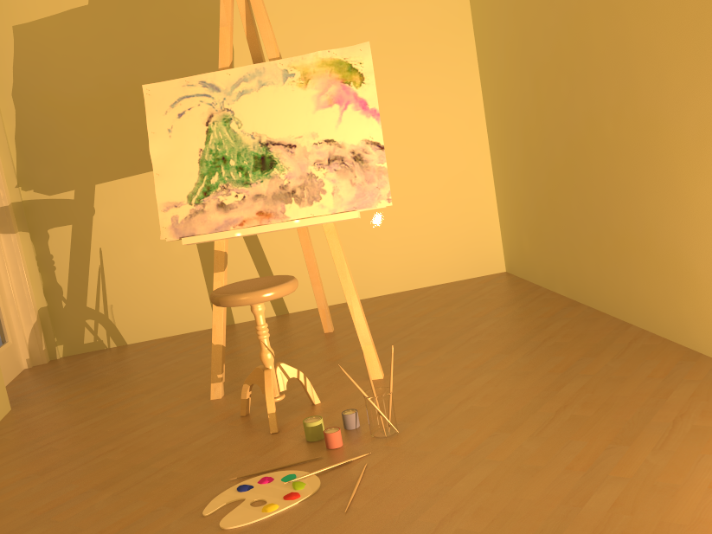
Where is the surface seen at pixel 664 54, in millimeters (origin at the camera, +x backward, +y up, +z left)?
(-2887, 793, -1156)

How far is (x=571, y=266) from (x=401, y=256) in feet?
4.37

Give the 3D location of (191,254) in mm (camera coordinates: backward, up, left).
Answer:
(-4949, 78, 1060)

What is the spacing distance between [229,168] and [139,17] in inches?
73.3

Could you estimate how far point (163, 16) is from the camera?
186 inches

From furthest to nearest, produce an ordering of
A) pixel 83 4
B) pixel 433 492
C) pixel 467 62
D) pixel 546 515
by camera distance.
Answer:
pixel 467 62 → pixel 83 4 → pixel 433 492 → pixel 546 515

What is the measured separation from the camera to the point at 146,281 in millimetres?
4932

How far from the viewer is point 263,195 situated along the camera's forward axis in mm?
3387

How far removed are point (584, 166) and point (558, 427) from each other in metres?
1.64

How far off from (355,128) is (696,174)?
1.38 meters

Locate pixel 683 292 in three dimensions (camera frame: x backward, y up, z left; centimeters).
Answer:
(-306, -10, -130)

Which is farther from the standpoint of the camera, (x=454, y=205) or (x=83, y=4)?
(x=454, y=205)

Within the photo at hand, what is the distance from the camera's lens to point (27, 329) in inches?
188

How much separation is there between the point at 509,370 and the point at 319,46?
2.65 meters

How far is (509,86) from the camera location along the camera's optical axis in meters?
4.56

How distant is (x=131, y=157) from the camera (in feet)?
15.8

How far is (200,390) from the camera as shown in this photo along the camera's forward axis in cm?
365

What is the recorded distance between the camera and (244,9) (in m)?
3.51

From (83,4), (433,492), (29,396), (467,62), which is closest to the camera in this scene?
(433,492)

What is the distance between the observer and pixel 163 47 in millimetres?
4760

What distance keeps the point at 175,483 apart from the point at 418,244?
2.89m

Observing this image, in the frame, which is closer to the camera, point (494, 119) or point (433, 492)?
point (433, 492)

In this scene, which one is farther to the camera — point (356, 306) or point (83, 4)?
point (83, 4)
